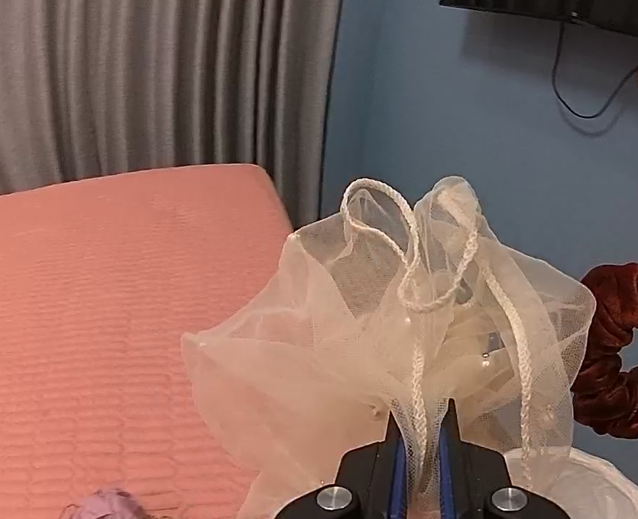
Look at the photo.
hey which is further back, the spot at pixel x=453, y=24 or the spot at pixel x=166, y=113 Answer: The spot at pixel x=166, y=113.
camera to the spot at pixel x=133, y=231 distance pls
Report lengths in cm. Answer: Around 87.3 cm.
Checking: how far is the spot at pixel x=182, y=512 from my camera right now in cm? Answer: Around 37.2 cm.
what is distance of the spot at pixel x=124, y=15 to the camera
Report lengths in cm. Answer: Around 126.3 cm.
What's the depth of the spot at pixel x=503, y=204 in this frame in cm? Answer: Around 92.8 cm.
